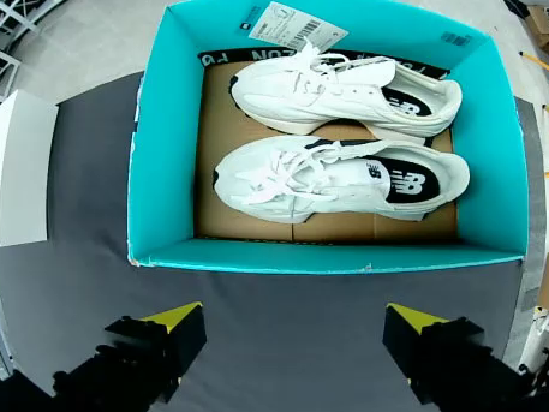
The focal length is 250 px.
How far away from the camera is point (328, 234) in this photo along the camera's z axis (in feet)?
1.081

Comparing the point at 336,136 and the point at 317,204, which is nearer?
the point at 317,204

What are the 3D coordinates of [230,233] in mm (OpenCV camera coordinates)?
(-61, 37, 341)

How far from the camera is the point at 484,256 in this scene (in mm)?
186

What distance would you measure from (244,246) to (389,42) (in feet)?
1.068

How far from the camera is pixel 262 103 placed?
0.953 ft

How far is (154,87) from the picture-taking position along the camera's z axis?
0.218 metres

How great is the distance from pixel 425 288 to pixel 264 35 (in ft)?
1.415

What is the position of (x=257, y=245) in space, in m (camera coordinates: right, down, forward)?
(-0.020, 0.047, 0.295)

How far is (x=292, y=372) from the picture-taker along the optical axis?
1.096 ft

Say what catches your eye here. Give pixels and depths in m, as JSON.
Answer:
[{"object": "paper tag", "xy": [290, 25], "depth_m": 0.255}]

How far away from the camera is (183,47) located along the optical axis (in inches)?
10.39

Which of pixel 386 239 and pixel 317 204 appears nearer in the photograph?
pixel 317 204

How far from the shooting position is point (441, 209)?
313 mm

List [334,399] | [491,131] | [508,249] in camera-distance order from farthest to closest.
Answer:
1. [334,399]
2. [491,131]
3. [508,249]

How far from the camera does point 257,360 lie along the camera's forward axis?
339 millimetres

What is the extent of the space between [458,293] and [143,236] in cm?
45.1

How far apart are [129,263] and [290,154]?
31.4 cm
